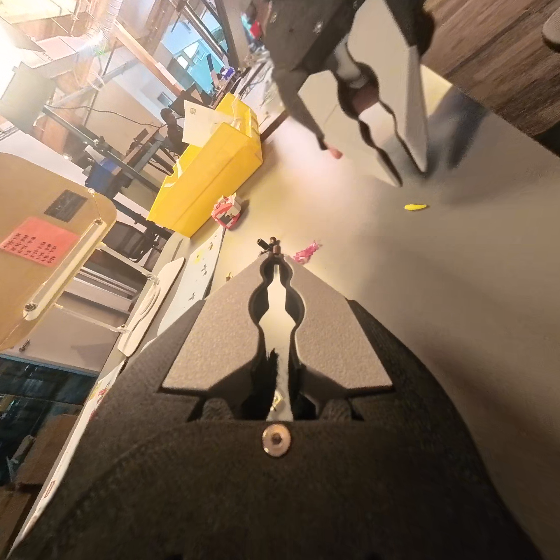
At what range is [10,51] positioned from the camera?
0.609m

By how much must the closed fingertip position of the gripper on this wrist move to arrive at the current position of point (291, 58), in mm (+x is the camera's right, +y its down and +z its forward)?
(8, -142, 14)

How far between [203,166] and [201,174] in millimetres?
17

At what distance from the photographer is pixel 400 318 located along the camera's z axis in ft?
0.436

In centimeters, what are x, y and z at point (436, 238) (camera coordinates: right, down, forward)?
(9.5, -2.5, 14.2)

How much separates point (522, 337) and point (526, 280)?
0.087 ft

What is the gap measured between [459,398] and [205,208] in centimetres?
53.8

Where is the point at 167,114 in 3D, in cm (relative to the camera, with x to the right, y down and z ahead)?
(-167.7, -246.6, 349.4)

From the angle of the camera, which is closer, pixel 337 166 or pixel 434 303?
pixel 434 303

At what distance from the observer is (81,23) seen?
415.0cm

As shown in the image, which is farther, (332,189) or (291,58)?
(332,189)

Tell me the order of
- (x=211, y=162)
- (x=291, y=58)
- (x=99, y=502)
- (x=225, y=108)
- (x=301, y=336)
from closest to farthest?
(x=99, y=502) < (x=301, y=336) < (x=291, y=58) < (x=211, y=162) < (x=225, y=108)

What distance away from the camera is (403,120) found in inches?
5.44

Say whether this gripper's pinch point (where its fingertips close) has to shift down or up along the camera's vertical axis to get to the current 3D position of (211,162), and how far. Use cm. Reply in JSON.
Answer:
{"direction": "up", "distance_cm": 21.2}

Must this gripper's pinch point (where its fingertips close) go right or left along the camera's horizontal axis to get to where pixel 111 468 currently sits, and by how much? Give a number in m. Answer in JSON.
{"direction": "left", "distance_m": 0.034}

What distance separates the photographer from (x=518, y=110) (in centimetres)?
87.5

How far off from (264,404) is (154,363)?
0.115 m

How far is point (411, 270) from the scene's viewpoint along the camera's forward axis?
143 millimetres

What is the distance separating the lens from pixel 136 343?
0.446 m

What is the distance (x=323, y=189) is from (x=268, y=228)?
0.086 metres

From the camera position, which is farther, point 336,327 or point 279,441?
point 336,327

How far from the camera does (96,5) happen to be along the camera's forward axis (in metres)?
4.063

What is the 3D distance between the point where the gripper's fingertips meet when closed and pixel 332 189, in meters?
0.137

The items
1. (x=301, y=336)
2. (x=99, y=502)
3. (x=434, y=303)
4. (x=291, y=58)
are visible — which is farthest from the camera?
(x=291, y=58)

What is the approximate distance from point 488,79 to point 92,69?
7.149 metres

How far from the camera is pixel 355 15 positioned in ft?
0.459

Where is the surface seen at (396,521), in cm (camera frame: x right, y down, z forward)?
(2.0, 4.1, 4.0)
